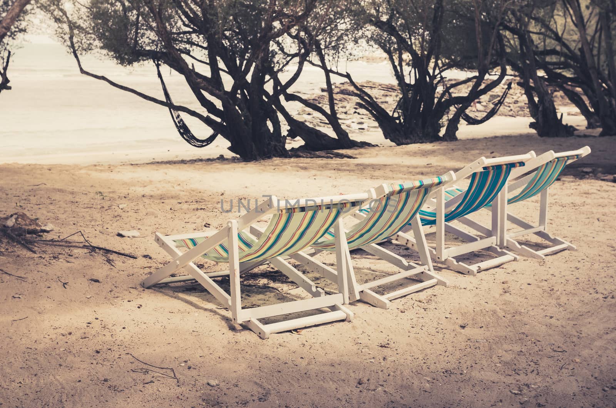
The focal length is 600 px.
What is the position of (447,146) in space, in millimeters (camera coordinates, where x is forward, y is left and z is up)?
(12422, -2873, 1177)

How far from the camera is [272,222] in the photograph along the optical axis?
11.0 feet

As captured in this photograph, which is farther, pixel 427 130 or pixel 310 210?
pixel 427 130

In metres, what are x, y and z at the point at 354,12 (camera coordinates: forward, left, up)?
(13.13, -1.02, 4.17)

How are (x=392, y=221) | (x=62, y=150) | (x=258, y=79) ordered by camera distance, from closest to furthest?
(x=392, y=221)
(x=258, y=79)
(x=62, y=150)

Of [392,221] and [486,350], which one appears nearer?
[486,350]

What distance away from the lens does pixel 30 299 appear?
373 cm

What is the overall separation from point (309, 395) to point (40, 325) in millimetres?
1621

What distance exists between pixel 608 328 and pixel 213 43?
8.72 metres

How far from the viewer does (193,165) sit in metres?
9.99

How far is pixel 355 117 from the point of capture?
23.5 metres

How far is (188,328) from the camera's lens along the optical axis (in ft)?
11.2

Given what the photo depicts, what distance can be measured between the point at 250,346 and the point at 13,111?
28.7m

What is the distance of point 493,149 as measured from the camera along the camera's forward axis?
11883 millimetres

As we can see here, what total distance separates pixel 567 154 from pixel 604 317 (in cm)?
178

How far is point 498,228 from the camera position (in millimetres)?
5105

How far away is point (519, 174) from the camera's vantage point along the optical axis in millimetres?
4980

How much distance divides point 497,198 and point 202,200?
3397 millimetres

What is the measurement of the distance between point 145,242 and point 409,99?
1077 centimetres

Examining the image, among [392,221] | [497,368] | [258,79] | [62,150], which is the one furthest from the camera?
[62,150]

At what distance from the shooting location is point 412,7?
13.8 meters

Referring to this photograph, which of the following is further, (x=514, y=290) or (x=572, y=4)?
(x=572, y=4)

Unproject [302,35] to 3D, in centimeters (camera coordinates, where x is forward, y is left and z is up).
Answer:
(1340, 12, 373)
